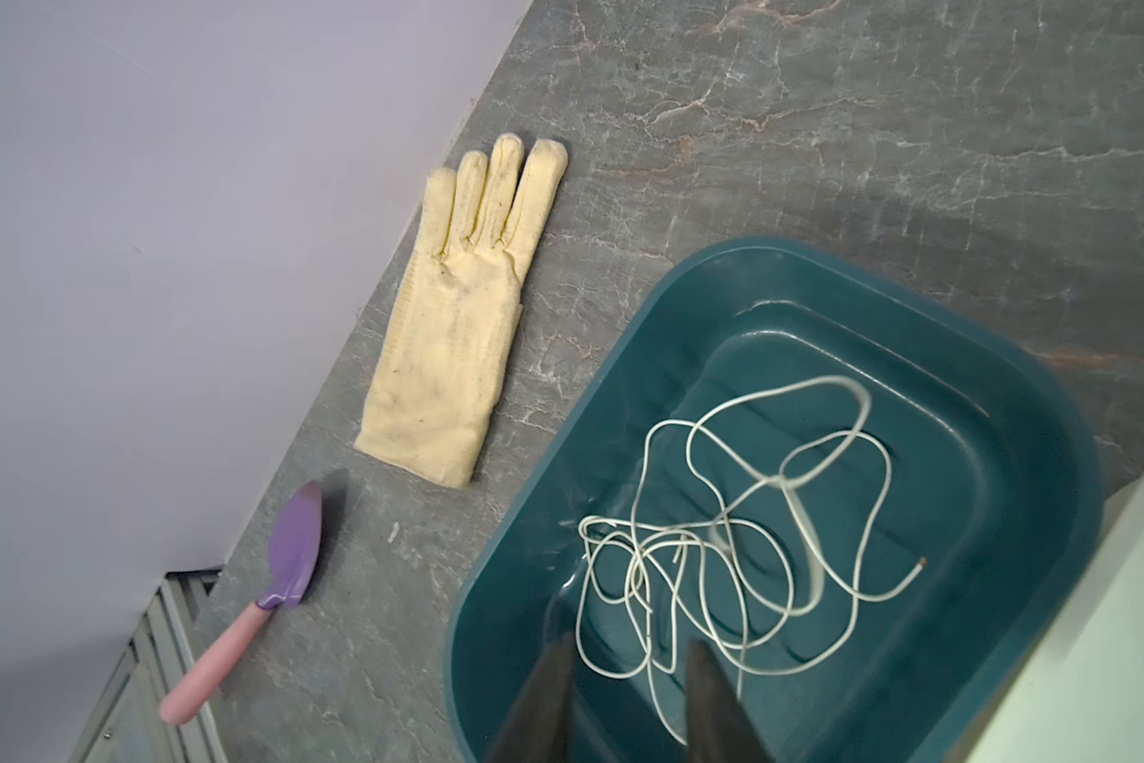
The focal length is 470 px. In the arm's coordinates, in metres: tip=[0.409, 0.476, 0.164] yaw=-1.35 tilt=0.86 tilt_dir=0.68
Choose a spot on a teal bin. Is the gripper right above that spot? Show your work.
Teal bin: at (760, 316)
Spot straight below the gripper: (762, 594)
Gap right in the picture ≈ 0.014 m
Gap up in the picture ≈ 0.122 m
Picture right, in the arm's axes = (cos(yaw), sin(yaw)) = (cos(-1.35), sin(-1.35)) = (0.219, -0.976)
Picture up, in the arm's axes = (-sin(yaw), cos(yaw)) = (0.976, 0.219)
Move = gap right × picture right + gap up × picture up = 0.014 × (0.219, -0.976) + 0.122 × (0.976, 0.219) = (0.122, 0.013) m
New position = tip + move = (0.409, 0.476) + (0.122, 0.013) = (0.531, 0.489) m
Distance to move = √(0.122² + 0.013²) = 0.123 m
Lined up (within 0.02 m)? 0.123 ≥ 0.02, so no
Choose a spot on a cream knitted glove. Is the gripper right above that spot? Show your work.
Cream knitted glove: at (436, 386)
Spot straight below the gripper: (762, 594)
Gap right in the picture ≈ -0.223 m
Gap up in the picture ≈ 0.127 m
Picture right, in the arm's axes = (cos(yaw), sin(yaw)) = (cos(-1.35), sin(-1.35)) = (0.219, -0.976)
Picture up, in the arm's axes = (-sin(yaw), cos(yaw)) = (0.976, 0.219)
Move = gap right × picture right + gap up × picture up = -0.223 × (0.219, -0.976) + 0.127 × (0.976, 0.219) = (0.075, 0.245) m
New position = tip + move = (0.409, 0.476) + (0.075, 0.245) = (0.484, 0.721) m
Distance to move = √(0.075² + 0.245²) = 0.256 m
Lined up (within 0.02 m)? 0.256 ≥ 0.02, so no
